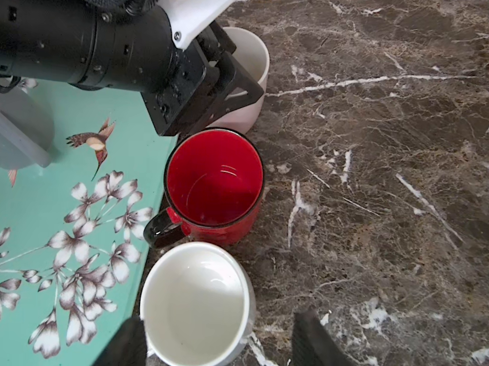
Prompt: Given that the white mug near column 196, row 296 won't move, must the tray near column 24, row 323 go left or right to reach it?
Response: Right.

Prompt: Moving forward 5 centimetres, would the gripper's fingertips go farther than the white mug?
Response: No.

